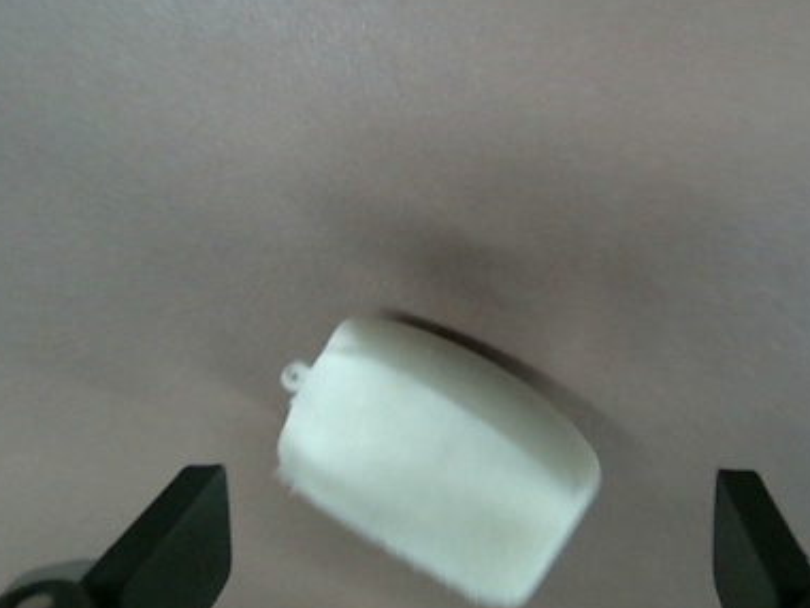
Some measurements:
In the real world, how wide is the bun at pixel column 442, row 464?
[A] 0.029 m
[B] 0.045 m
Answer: B
